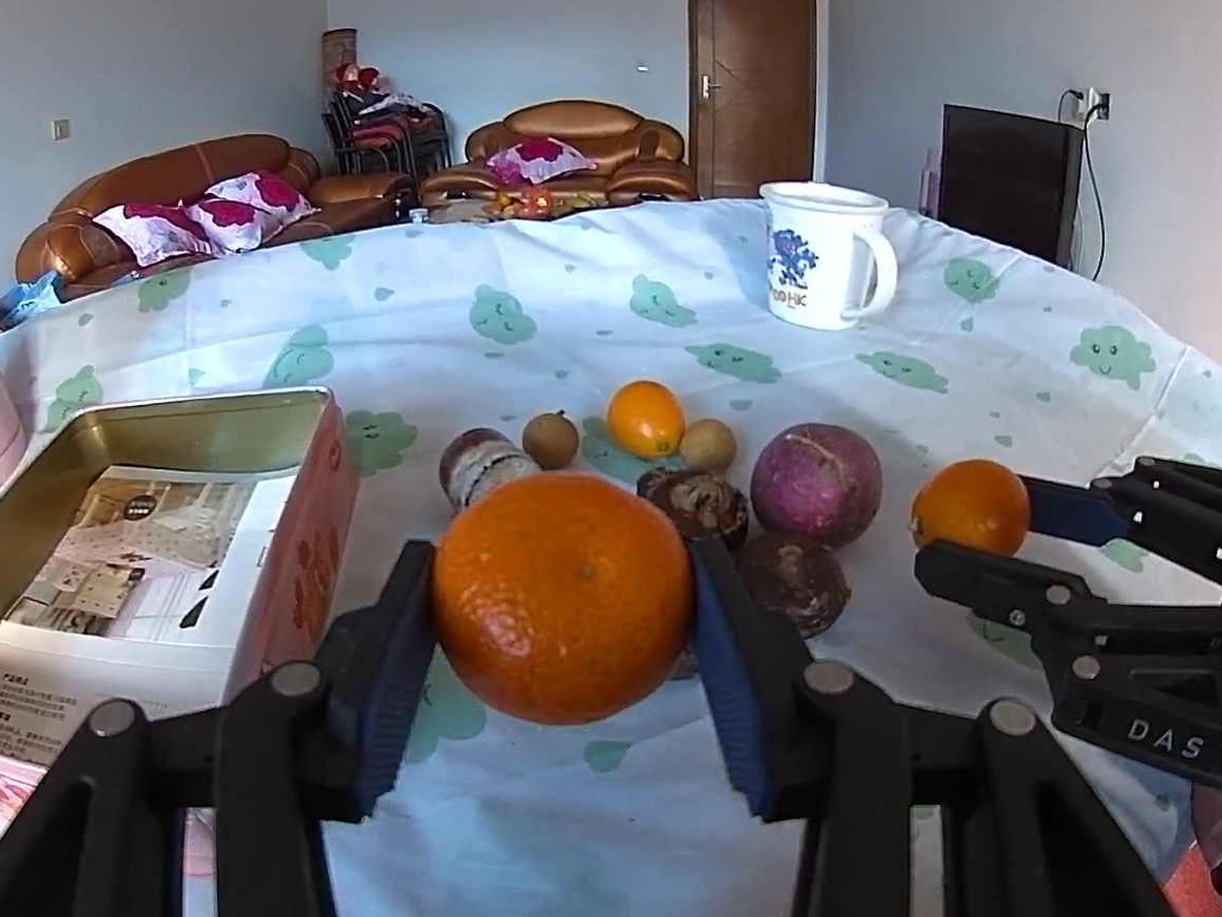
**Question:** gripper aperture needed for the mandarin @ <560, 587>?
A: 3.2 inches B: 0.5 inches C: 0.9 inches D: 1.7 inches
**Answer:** D

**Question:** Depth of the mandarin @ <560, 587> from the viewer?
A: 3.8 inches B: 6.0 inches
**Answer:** A

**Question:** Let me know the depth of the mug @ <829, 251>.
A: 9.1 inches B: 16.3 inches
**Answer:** B

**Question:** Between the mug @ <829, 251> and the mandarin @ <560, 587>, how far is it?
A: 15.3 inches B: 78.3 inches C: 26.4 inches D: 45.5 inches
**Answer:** A

